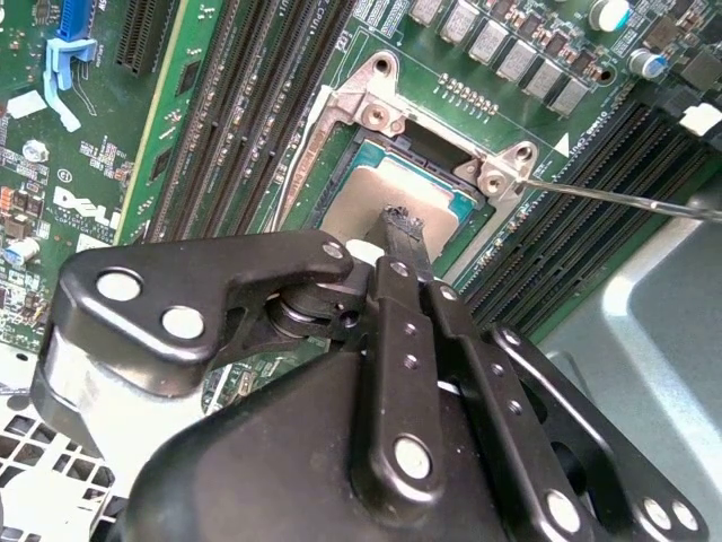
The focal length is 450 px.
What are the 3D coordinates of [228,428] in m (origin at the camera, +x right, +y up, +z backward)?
(-0.017, -0.021, -0.059)

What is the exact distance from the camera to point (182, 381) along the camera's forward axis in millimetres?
67

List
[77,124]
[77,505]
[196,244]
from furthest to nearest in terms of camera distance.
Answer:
1. [77,505]
2. [77,124]
3. [196,244]

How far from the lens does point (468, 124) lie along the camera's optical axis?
14.6cm

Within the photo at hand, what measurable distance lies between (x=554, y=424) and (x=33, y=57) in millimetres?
165

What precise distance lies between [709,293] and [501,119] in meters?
0.09

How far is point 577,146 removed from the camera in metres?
0.15

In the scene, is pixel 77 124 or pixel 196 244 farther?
pixel 77 124

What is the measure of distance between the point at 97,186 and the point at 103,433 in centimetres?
12.3

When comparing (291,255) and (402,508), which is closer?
(402,508)

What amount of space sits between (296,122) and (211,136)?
2.8 centimetres

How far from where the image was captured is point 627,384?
6.03 inches

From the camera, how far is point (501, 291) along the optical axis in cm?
18.0

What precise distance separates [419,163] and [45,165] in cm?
13.3

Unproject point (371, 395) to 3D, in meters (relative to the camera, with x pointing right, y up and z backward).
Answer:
(0.002, -0.020, -0.072)

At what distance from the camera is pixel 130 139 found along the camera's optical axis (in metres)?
0.15

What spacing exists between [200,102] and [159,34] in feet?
0.07

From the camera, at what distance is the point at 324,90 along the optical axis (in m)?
0.14

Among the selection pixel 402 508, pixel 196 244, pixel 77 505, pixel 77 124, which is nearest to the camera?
pixel 402 508

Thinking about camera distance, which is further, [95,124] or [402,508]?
[95,124]

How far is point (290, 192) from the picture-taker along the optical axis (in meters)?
0.16

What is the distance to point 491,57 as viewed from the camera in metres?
0.13

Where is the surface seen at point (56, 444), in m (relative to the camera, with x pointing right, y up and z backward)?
(-0.167, -0.097, -0.244)
